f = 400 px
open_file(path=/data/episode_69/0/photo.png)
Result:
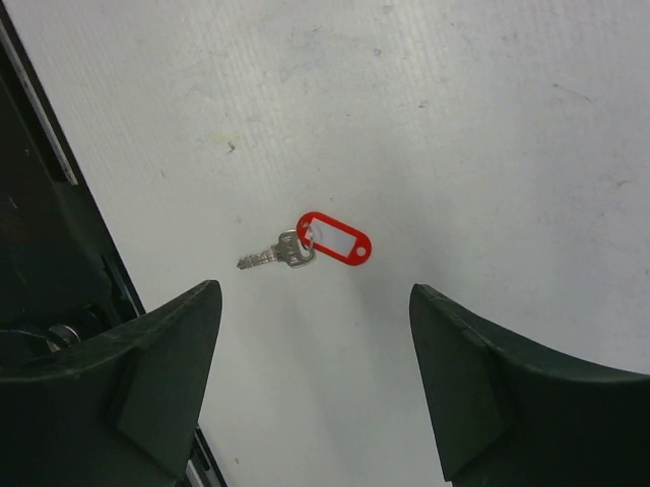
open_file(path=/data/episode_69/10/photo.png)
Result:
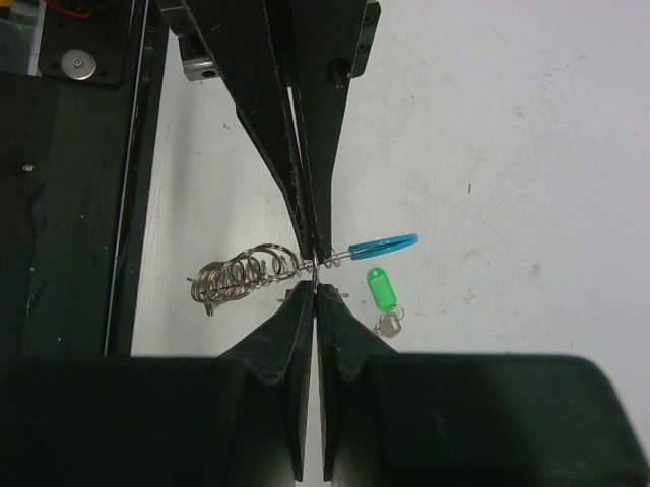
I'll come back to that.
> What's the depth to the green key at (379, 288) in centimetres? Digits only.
42
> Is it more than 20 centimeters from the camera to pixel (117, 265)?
Yes
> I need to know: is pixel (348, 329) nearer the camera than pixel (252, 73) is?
Yes
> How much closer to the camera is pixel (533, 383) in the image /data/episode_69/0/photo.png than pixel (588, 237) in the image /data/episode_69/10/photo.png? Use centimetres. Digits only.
44
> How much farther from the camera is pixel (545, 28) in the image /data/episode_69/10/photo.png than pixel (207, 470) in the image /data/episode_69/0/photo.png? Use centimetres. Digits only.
20
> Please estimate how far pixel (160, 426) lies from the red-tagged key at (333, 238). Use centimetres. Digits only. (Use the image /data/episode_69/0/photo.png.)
17
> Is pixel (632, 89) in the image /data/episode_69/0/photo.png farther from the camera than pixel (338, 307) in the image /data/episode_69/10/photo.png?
Yes
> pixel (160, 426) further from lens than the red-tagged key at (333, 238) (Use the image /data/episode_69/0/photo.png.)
No
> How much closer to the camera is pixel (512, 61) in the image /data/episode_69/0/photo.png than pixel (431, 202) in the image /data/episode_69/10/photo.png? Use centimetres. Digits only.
24
